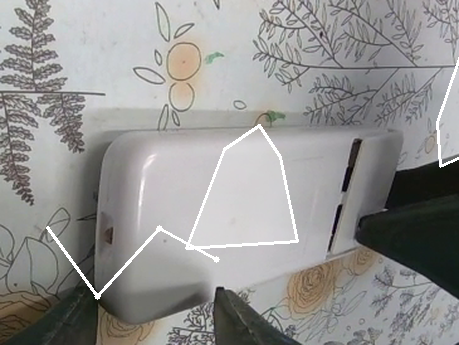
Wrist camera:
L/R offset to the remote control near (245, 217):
right: 3 cm
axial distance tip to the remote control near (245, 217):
2 cm
